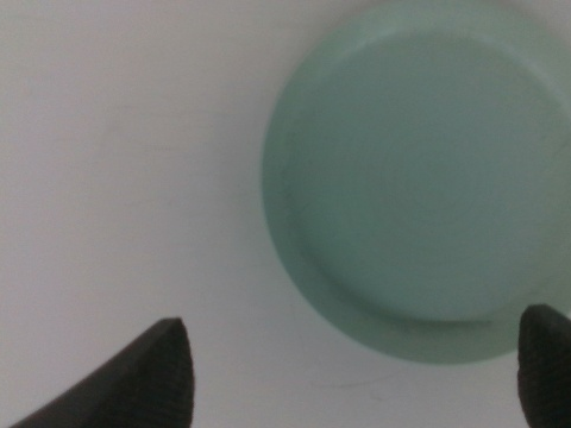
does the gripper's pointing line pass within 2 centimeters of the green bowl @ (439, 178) No
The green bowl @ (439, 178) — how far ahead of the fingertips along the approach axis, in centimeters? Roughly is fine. Around 17 centimeters
